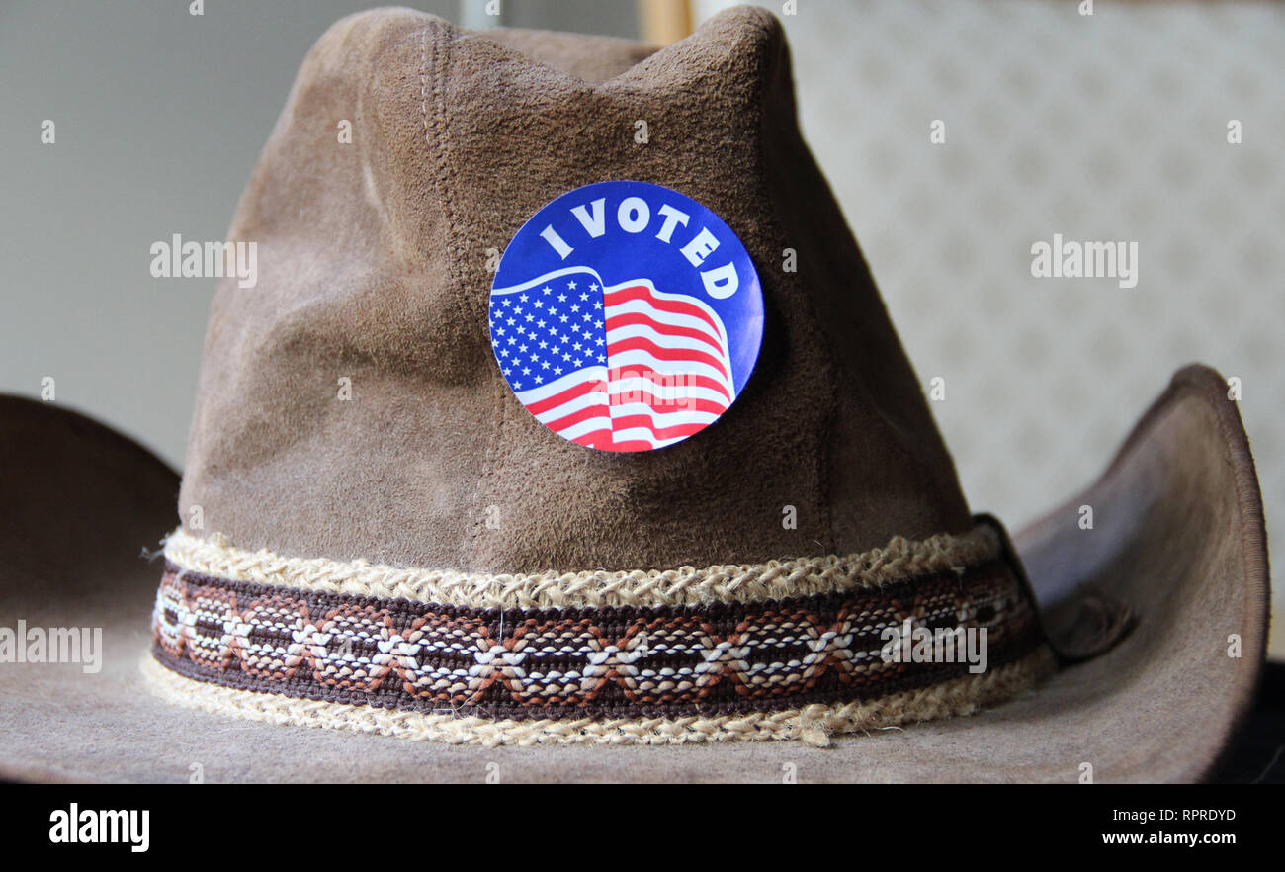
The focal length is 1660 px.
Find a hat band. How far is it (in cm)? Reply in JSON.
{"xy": [598, 646], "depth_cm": 30.3}
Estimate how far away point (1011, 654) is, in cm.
34.5
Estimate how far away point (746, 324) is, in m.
0.311
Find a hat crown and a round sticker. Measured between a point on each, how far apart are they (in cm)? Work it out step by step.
Hat crown: at (411, 291), depth ≈ 31.4 cm
Round sticker: at (625, 315), depth ≈ 31.1 cm
Difference in the image plane ≈ 4.1 cm
Depth difference = 31.4 − 31.1 = 0.3 cm
Distance = √(difference in the image plane² + depth difference²) = √(4.1² + 0.3²) = 4.1 cm
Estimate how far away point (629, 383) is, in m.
0.311
